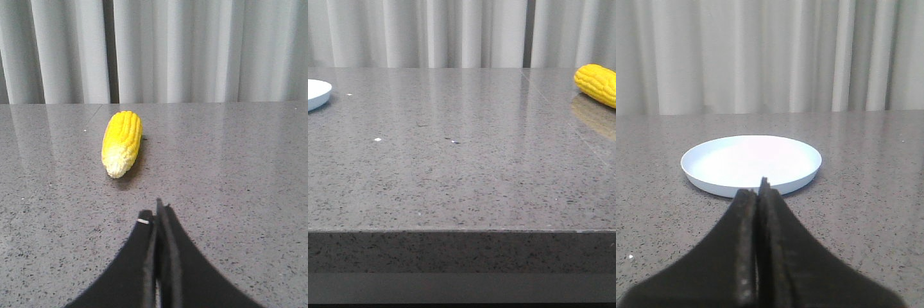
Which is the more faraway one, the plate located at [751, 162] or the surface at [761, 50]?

the surface at [761, 50]

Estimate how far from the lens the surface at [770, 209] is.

10.3 cm

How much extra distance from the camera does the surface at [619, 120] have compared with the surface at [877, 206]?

34.8 cm

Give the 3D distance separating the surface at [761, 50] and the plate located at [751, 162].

36.7 cm

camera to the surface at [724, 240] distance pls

8.1 cm

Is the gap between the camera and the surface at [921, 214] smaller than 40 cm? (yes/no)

yes

